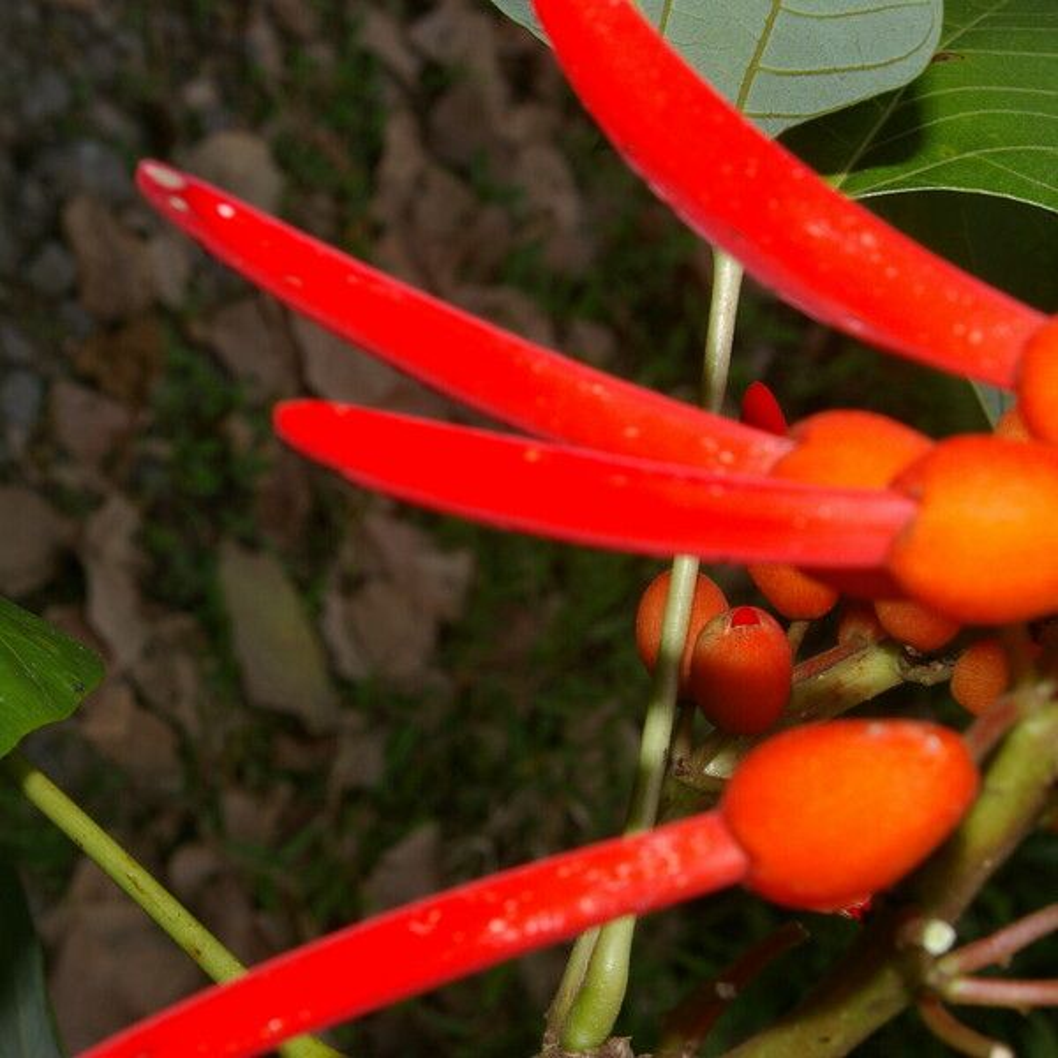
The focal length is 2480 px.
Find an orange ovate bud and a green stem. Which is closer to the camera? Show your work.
Orange ovate bud: pixel (845, 806), depth ≈ 14.7 cm
Green stem: pixel (658, 716), depth ≈ 21.1 cm
Depths: 14.7 < 21.1
Answer: orange ovate bud
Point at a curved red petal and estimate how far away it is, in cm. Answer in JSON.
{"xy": [436, 940], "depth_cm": 14.2}
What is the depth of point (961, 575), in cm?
14.5
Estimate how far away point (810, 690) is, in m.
0.214
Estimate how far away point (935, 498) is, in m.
0.145
